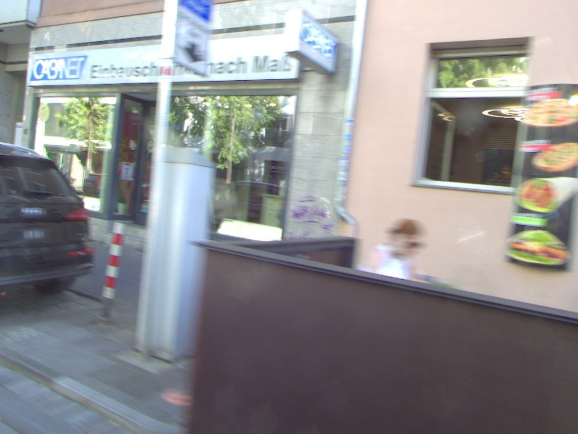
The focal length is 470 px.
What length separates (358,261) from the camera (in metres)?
3.95

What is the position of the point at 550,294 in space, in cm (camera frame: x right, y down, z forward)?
(291, 83, 536)

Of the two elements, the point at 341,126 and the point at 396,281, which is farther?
the point at 341,126

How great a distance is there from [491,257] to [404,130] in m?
1.85

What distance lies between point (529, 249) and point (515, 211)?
0.45m

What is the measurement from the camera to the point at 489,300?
565cm

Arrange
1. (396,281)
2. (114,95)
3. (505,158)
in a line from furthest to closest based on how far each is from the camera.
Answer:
(505,158), (114,95), (396,281)

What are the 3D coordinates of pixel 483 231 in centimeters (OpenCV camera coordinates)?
(232, 16, 573)

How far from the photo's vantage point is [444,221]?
5936 mm

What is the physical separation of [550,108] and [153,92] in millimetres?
6327

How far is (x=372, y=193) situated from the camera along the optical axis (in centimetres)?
637

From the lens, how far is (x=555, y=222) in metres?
5.22

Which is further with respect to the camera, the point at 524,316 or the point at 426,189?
the point at 426,189

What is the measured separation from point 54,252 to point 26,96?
7.35 metres

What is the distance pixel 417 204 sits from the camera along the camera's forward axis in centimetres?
610

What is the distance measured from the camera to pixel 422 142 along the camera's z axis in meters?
6.35

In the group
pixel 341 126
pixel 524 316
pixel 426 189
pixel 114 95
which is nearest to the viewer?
pixel 524 316

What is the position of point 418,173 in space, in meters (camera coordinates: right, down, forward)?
(1.72, -0.56, 6.34)

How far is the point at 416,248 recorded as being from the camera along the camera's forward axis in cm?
320

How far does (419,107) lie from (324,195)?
5.57 feet

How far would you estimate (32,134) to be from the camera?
10178 millimetres

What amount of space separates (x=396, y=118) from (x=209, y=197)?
10.7 feet

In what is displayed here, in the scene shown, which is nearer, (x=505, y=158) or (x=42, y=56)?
(x=42, y=56)
